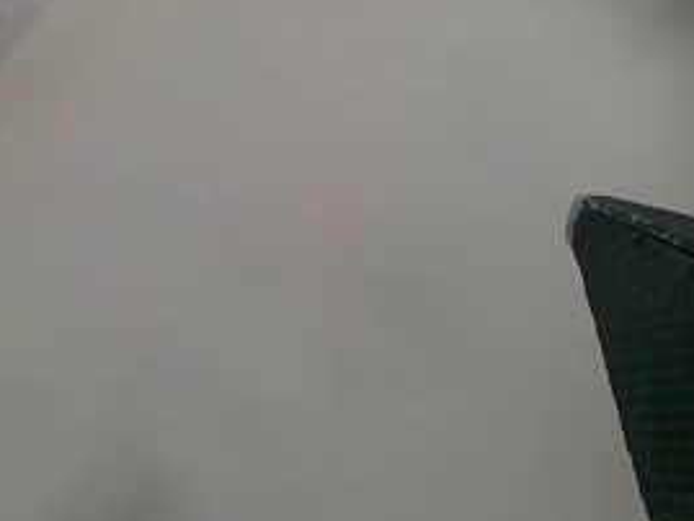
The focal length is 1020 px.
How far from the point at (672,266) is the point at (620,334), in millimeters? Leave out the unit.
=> 13
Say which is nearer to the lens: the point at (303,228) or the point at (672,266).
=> point at (672,266)
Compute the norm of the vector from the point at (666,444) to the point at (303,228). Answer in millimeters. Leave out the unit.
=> 95
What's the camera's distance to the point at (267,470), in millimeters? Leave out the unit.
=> 154
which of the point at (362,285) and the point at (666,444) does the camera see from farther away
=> point at (362,285)
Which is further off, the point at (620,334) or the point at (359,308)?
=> point at (359,308)
